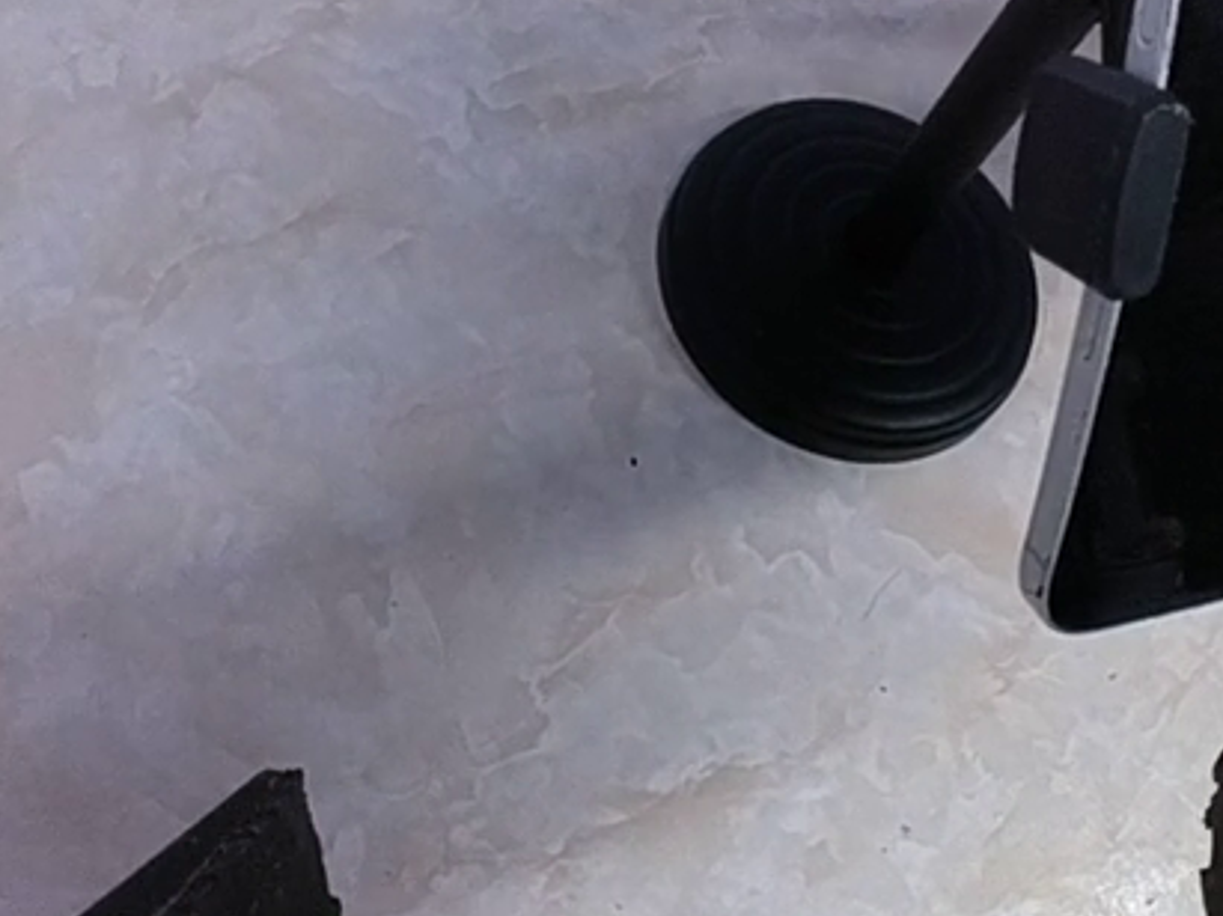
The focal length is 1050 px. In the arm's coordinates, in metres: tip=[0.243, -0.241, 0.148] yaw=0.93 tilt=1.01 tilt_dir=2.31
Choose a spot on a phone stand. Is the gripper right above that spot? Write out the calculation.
Phone stand: pixel (846, 275)
Spot straight below the gripper: (579, 851)
Offset right in the image ~ 0.065 m
Offset up in the image ~ 0.152 m
Image right, in the arm's axes = (cos(yaw), sin(yaw)) = (cos(0.93), sin(0.93)) = (0.598, 0.802)
Image up, in the arm's axes = (-sin(yaw), cos(yaw)) = (-0.802, 0.598)
Move = offset right * image right + offset up * image up = 0.065 * (0.598, 0.802) + 0.152 * (-0.802, 0.598) = (-0.083, 0.143) m
New position = tip + move = (0.243, -0.241) + (-0.083, 0.143) = (0.160, -0.098) m
Length of the move = sqrt((-0.083)**2 + 0.143**2) = 0.165 m
Lined up (within 0.02 m)? 0.165 >= 0.02, so no
